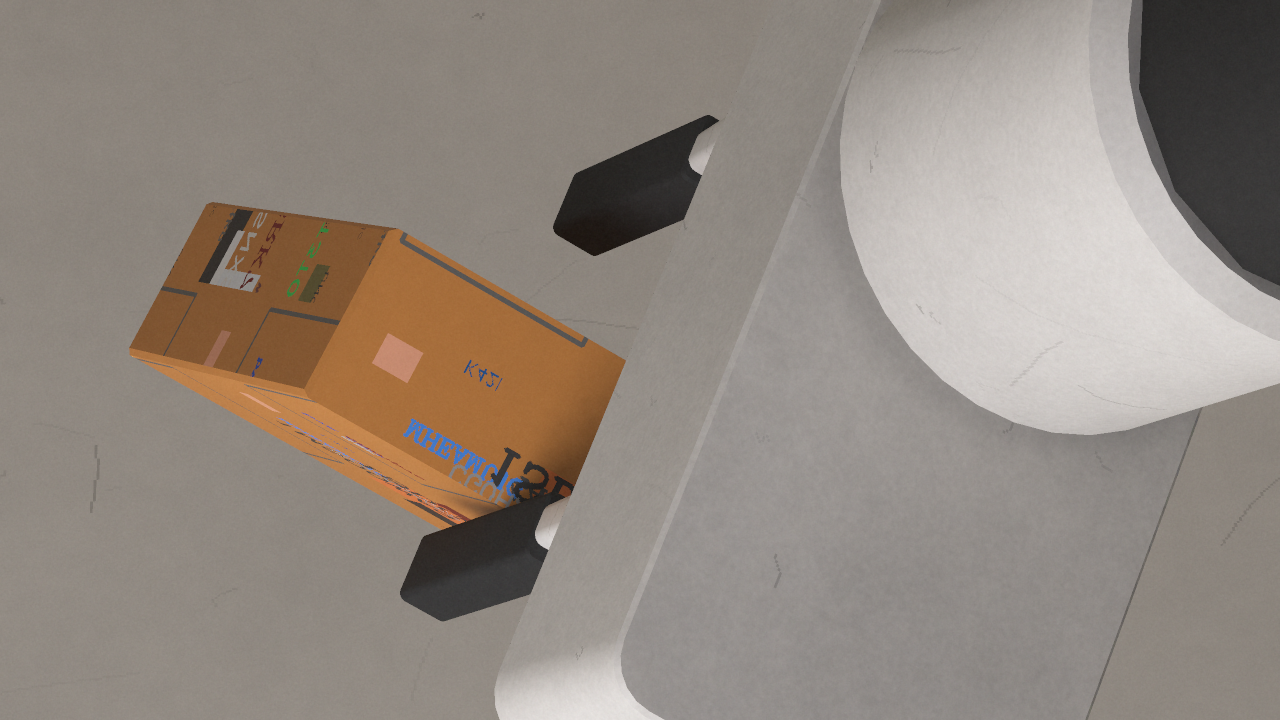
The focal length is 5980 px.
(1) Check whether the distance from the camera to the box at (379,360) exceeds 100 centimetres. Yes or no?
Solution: no
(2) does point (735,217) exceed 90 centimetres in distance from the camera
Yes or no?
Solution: no
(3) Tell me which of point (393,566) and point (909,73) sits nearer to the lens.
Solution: point (909,73)
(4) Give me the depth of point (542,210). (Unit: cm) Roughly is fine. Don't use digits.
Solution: one hundred thirty-seven centimetres
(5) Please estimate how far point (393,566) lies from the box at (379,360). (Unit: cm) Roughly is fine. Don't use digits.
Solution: fifty-one centimetres
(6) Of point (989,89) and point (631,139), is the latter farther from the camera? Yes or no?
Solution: yes
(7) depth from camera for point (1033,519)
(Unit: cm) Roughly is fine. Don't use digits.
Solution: sixty-eight centimetres
